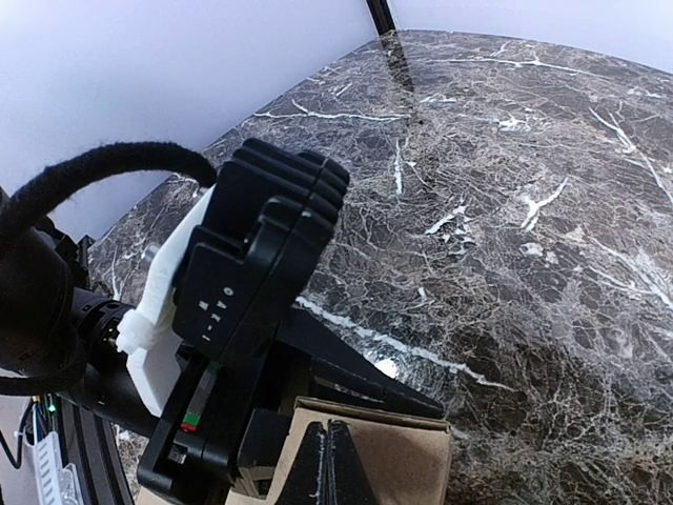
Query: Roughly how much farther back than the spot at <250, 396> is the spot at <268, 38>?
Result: It's 44.8 cm farther away.
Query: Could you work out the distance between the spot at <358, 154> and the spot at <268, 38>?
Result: It's about 37.1 cm.
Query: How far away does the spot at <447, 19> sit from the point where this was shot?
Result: Maybe 54.3 cm.
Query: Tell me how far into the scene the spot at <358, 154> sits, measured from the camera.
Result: 36.1 cm from the camera.
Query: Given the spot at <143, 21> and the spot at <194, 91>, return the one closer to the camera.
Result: The spot at <143, 21> is the nearer one.
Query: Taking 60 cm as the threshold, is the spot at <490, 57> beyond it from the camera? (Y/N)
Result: N
